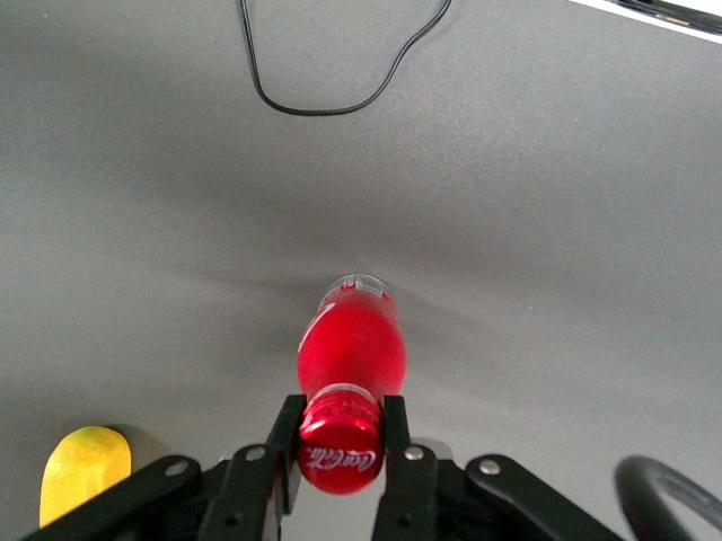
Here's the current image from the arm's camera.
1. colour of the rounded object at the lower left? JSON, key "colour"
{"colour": "yellow"}
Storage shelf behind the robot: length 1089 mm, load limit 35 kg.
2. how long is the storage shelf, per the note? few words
1089 mm long
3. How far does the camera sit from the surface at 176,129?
28.3 cm.
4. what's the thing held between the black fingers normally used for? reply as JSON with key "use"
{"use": "holding a drink"}
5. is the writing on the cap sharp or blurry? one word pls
Sharp
